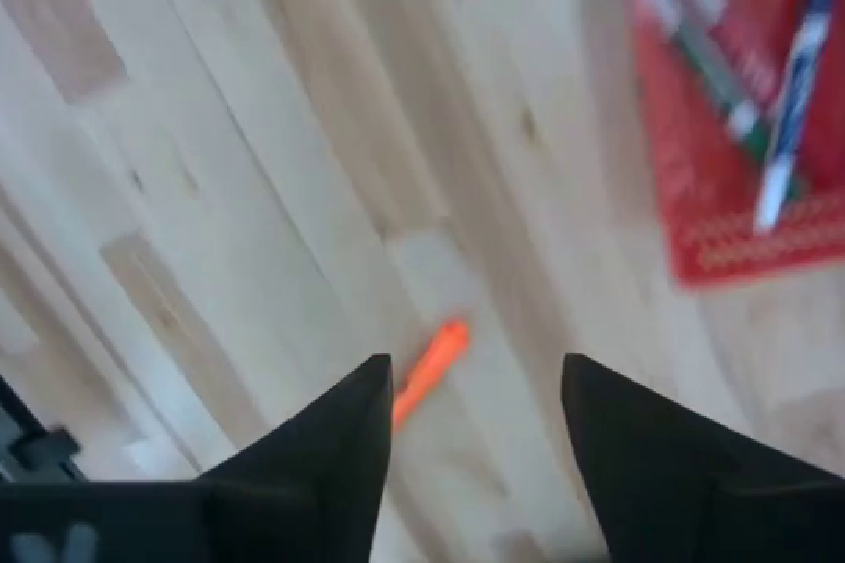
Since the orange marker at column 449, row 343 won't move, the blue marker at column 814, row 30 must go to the left in the image to meet it.
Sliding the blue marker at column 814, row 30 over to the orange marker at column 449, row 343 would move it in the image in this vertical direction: down.
